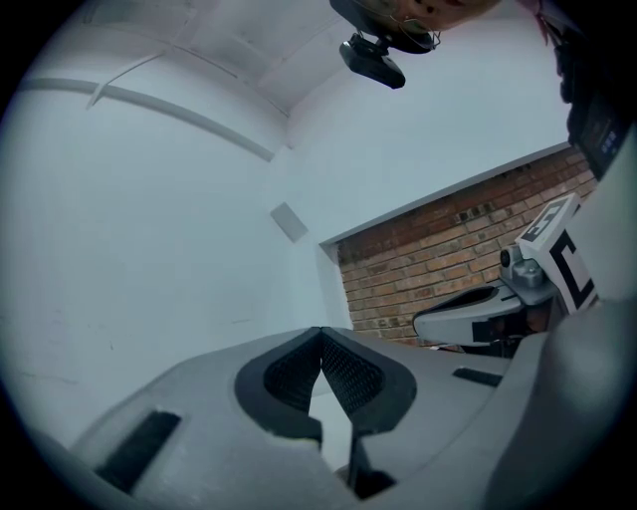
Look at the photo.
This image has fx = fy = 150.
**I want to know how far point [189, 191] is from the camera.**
Looks like 50.8 centimetres.

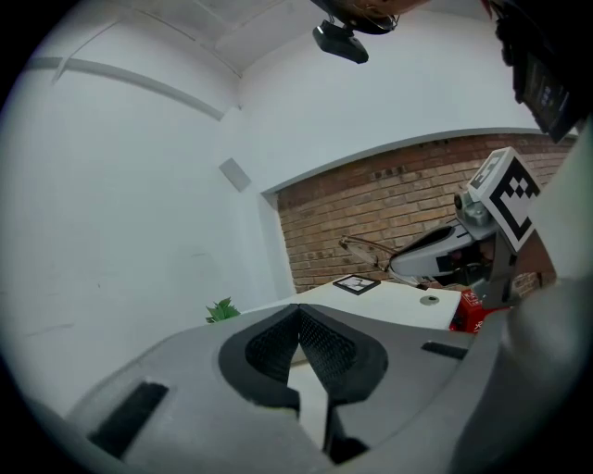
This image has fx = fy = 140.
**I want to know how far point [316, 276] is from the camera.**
Looks like 95.3 centimetres.

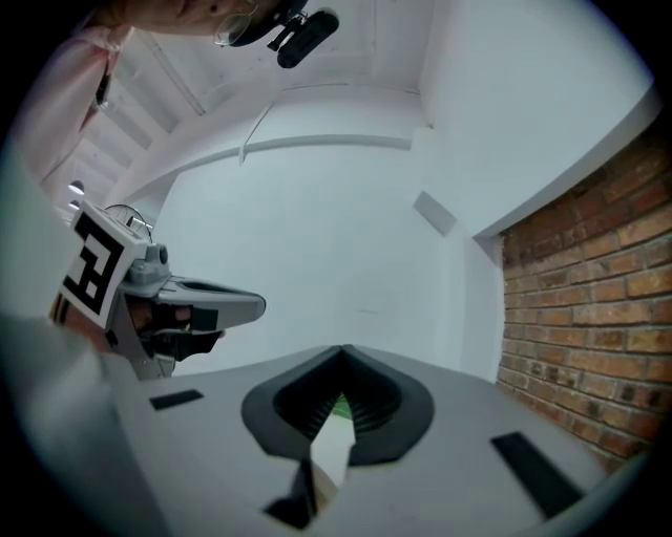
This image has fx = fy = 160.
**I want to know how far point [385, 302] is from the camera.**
Looks like 69.0 centimetres.

